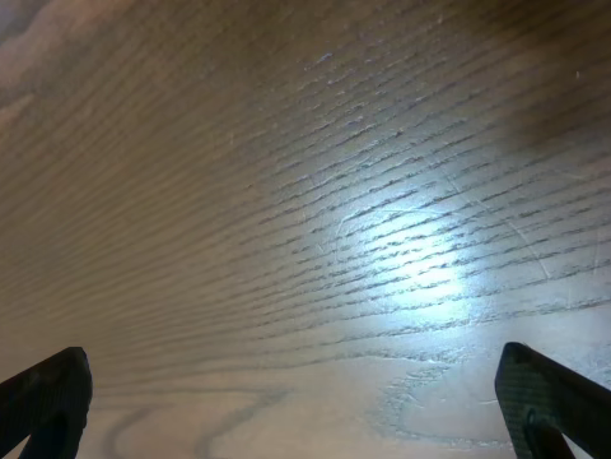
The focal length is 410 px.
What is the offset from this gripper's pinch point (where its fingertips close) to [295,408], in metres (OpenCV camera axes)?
(-0.001, 0.059, 0.122)

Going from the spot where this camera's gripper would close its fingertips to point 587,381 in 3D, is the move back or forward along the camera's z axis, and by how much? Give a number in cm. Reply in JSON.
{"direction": "back", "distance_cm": 2.1}

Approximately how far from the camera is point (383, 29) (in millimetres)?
122

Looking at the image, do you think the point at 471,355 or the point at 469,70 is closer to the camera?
the point at 469,70

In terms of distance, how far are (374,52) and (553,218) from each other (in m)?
0.077

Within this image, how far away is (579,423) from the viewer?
7.1cm

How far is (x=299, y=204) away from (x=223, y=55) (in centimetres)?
5.9

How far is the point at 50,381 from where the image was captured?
0.079 m

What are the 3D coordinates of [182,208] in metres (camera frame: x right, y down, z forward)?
(-0.053, -0.009, 0.176)

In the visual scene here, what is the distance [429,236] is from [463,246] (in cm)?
1.2

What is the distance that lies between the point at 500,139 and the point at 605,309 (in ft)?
0.230

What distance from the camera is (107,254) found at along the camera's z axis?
8.08 inches

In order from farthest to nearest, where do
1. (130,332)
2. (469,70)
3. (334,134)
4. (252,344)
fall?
(130,332), (252,344), (334,134), (469,70)

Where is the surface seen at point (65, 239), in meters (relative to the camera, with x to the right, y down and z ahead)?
(-0.125, 0.005, 0.209)

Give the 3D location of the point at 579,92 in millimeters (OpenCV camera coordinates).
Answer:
(76, -38, 116)

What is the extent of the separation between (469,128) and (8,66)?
0.184 m

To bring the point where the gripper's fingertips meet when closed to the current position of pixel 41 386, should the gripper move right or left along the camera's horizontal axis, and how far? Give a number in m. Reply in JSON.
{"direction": "left", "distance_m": 0.046}

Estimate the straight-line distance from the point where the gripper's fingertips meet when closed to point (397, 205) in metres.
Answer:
0.077

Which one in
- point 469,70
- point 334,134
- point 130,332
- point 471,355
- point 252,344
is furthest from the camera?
point 130,332

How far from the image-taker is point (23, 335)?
0.269 meters

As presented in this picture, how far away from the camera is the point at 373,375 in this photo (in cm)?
18.9

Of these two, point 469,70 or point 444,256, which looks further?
point 444,256

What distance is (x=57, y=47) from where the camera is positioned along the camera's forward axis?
15.7 centimetres

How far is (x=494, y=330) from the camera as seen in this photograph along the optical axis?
159 mm

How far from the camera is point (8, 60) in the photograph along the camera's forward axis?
0.166 meters

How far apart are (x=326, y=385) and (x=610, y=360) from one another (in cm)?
11.5

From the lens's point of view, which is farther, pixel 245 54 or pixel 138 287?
pixel 138 287
